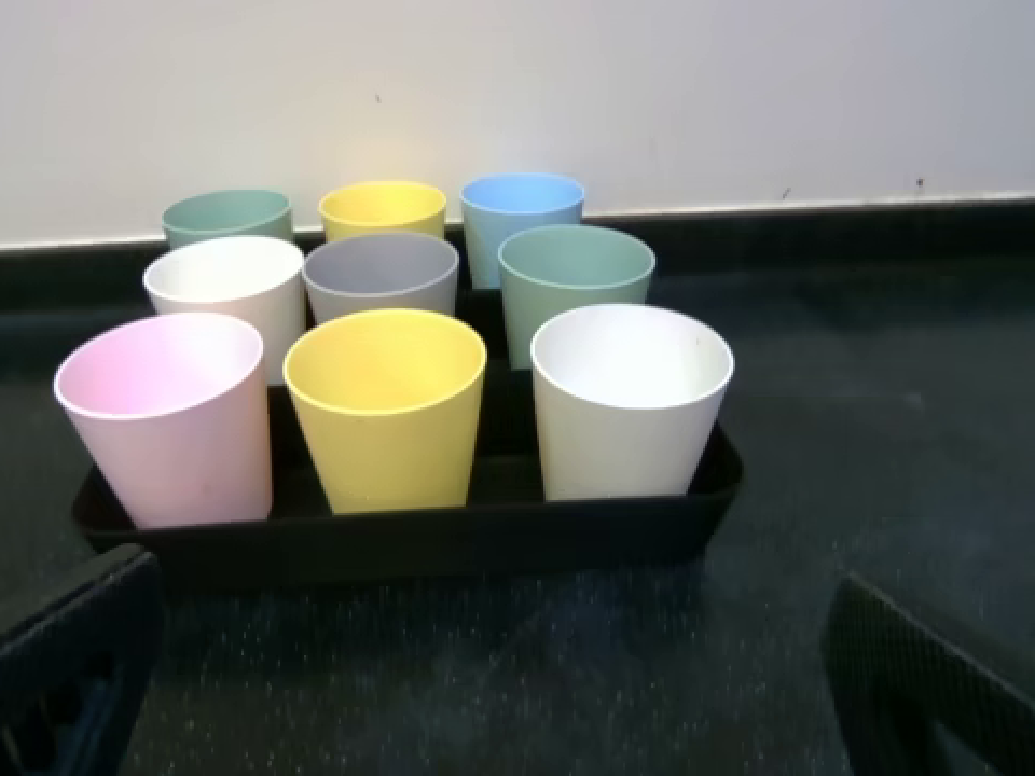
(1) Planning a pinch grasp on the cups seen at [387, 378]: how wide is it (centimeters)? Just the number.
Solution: 6.7
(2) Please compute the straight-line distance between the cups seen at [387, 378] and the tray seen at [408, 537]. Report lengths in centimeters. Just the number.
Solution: 7.4
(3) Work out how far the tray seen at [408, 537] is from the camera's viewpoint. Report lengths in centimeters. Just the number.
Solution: 26.8
